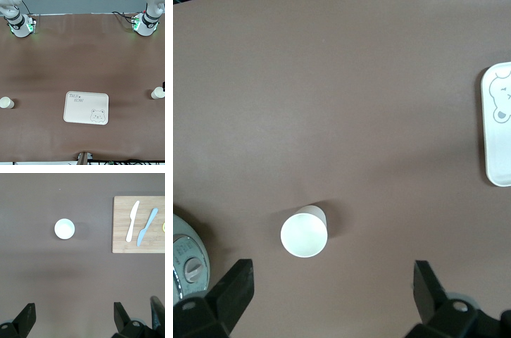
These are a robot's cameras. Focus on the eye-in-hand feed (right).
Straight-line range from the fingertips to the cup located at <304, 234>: 29.5 centimetres.
